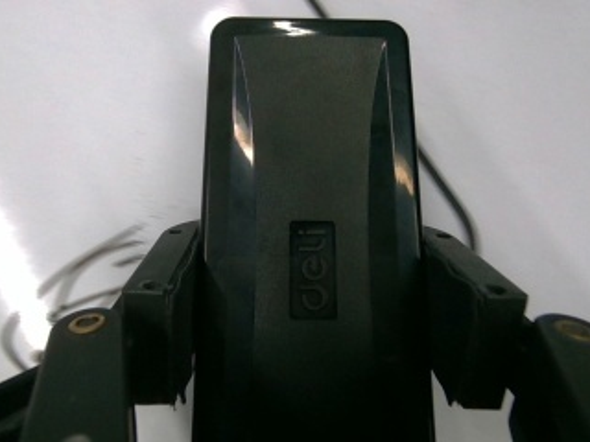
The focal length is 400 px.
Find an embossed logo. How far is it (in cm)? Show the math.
Pixel: (314, 284)
Edges: (313, 221), (313, 317)
Size in the image = 317 - 221 = 96 px
Physical size ≈ 1.8 cm
Depth = focal length · physical size / size in the image = 400 · 1.8 / 96 = 7.5 cm
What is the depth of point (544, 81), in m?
0.141
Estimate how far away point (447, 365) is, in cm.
7.0
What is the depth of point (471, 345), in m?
0.064
